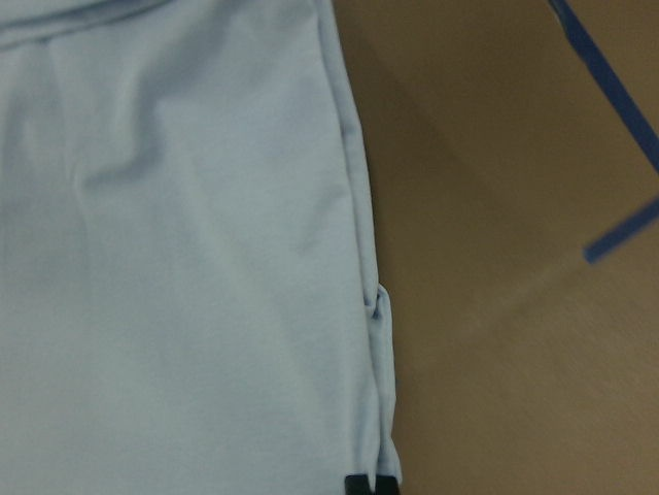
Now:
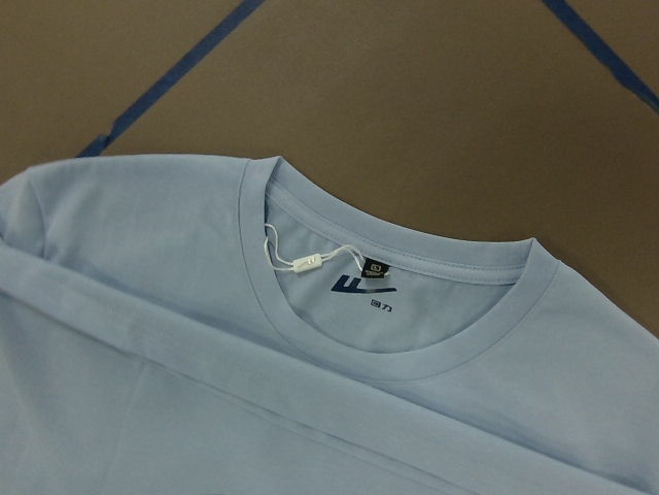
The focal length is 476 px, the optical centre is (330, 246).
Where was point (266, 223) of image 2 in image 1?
out of view
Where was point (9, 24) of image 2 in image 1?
out of view
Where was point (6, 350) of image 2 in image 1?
out of view
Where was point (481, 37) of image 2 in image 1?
out of view
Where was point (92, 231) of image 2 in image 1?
out of view
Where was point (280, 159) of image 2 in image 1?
out of view
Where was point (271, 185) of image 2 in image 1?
out of view
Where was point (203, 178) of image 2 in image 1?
out of view
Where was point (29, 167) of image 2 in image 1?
out of view
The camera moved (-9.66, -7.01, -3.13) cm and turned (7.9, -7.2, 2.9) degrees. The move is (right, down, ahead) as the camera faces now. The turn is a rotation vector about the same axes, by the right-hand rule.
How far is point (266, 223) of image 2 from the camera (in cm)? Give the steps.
Same point in image 1: out of view, so can't triangulate
Depth by eye ≈ 30.2 cm
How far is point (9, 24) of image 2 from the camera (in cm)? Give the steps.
Same point in image 1: out of view, so can't triangulate
Depth by eye ≈ 33.0 cm
